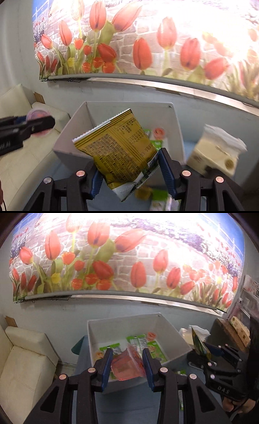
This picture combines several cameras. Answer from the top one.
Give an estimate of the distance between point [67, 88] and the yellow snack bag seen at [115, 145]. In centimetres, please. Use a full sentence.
Point [67, 88] and the yellow snack bag seen at [115, 145] are 66.8 cm apart.
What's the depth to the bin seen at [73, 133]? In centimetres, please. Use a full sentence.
From where the picture was taken, the bin seen at [73, 133] is about 30.2 cm away.
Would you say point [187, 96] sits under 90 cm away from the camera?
yes
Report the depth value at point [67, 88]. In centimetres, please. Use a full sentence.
The z-distance from the camera to point [67, 88] is 63.7 cm.
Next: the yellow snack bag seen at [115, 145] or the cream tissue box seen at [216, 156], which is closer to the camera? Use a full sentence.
The nearer to the camera, of the yellow snack bag seen at [115, 145] and the cream tissue box seen at [216, 156], is the yellow snack bag.
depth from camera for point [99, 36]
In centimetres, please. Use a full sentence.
Along the camera's viewing axis, point [99, 36] is 35.8 cm out.
